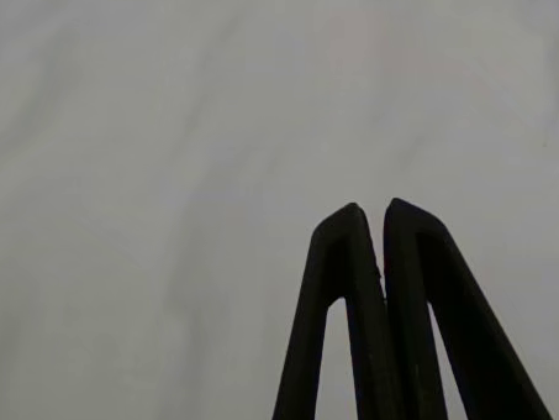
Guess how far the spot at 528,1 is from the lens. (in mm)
332 millimeters
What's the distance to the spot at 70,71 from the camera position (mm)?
342 millimeters
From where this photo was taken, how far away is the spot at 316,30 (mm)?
337 millimeters
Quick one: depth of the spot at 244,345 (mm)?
268 millimeters
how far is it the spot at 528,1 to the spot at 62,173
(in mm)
200 millimeters
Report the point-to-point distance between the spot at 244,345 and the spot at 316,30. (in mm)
140 millimeters
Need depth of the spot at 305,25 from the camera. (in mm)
339 millimeters
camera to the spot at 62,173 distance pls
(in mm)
315 millimeters
